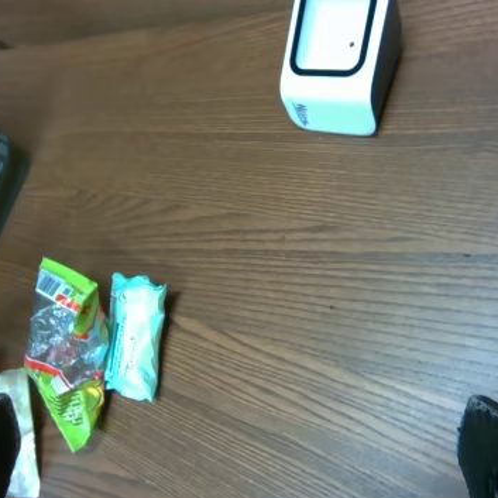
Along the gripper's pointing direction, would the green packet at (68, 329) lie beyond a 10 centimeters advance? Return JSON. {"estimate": true}
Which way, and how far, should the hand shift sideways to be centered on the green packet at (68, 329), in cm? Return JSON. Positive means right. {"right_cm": -17.3}
